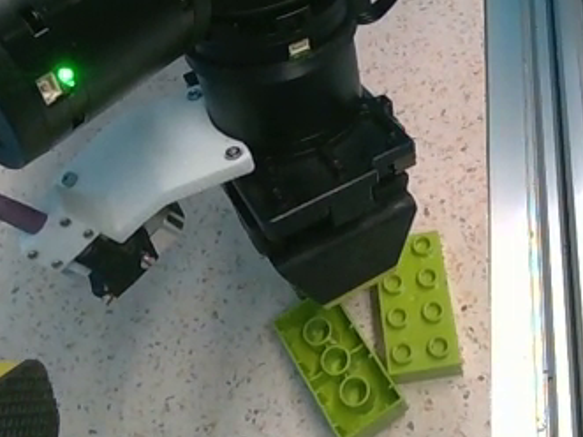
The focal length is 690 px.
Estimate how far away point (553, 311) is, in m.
0.318
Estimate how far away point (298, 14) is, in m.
0.205
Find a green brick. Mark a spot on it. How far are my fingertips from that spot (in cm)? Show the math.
Where the fingertips would meet: at (382, 402), depth ≈ 9.3 cm
Green brick: at (347, 381), depth ≈ 29.5 cm
Ahead = object depth - fingertip depth = 29.5 - 9.3 = 20.2 cm
Right of the fingertips ≈ -1.2 cm
Down from the fingertips ≈ 6.5 cm
Distance = √(ahead² + right² + down²) = √(20.2² + (-1.2)² + 6.5²) = 21.3 cm
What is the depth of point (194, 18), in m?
0.172
